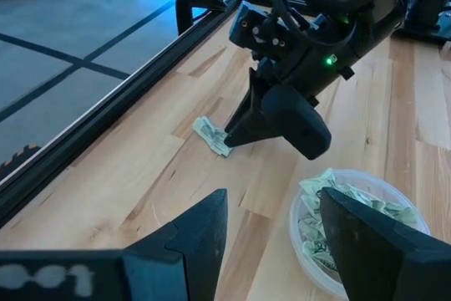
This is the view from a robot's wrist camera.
Compute the lateral displacement of the black frame rail near (x=6, y=199) from the center of the fingertips. Report lengths in millimeters. Answer in JSON. Count left as positive.
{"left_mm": 233}
How far past the fingertips, in the pointing direction, is the black frame rail near (x=6, y=199)? Report lengths in millimeters. Answer in JSON.
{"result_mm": 116}
